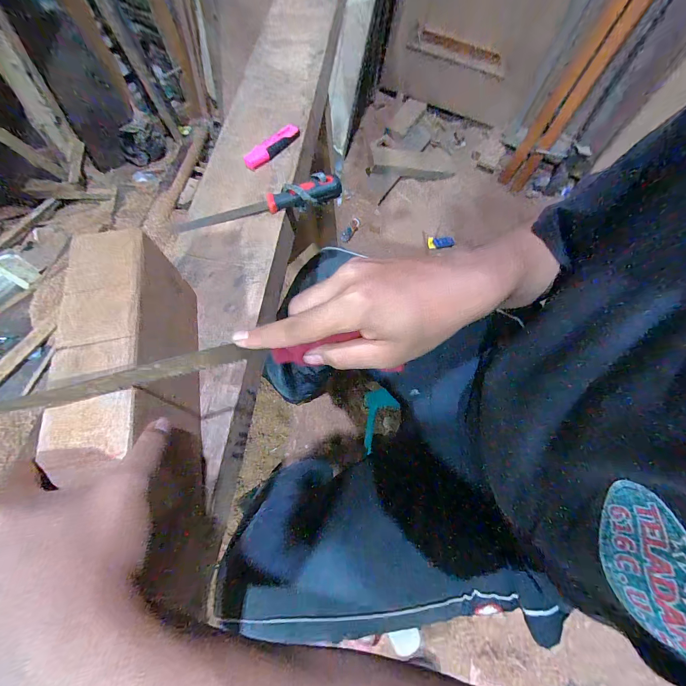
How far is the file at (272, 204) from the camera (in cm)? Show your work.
Opposite edges: (177, 232), (339, 178)
Real size ≈ 24.1 cm
Size in the image = sqrt((339 - 177)^2 + (232 - 178)^2) = 171 px
Focal length ≈ 300 px
Distance = focal length * real size / size in the image = 300 * 24.1 / 171 = 42.3 cm
